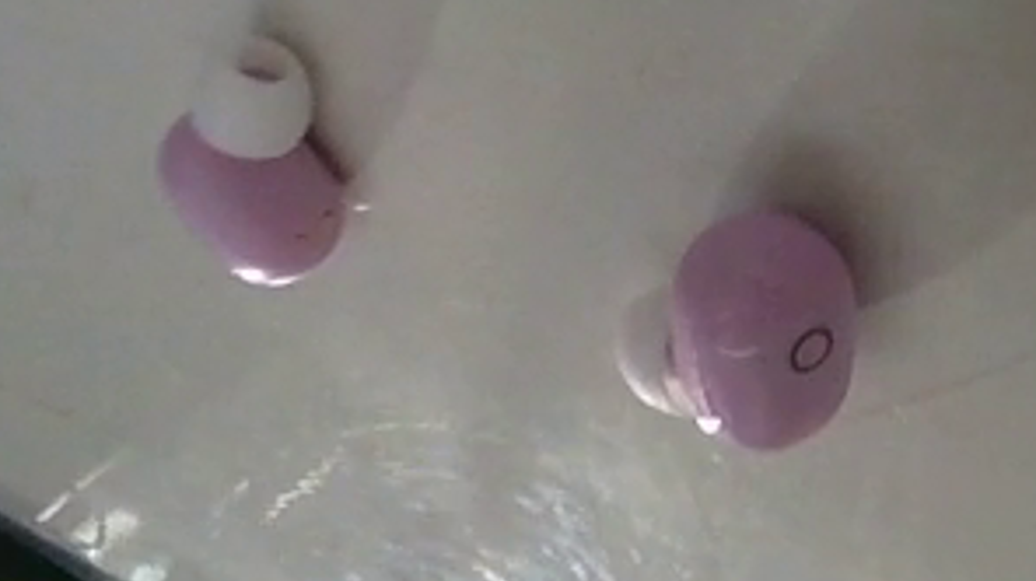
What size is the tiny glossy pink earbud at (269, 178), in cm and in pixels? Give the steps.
Real span ~ 2.2 cm
Edges: (200, 86), (328, 257)
Span in pixels = sqrt((328 - 200)**2 + (257 - 86)**2) = 214 px
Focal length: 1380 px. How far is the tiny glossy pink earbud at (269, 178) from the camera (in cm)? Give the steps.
Depth = focal length * real span / span in pixels = 1380 * 2.2 / 214 = 14.2 cm
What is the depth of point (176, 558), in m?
0.254
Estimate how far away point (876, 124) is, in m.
0.107
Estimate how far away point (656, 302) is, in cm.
13.2
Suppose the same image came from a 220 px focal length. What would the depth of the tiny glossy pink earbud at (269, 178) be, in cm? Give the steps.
Depth = focal length * real span / span in pixels = 220 * 2.2 / 214 = 2.3 cm
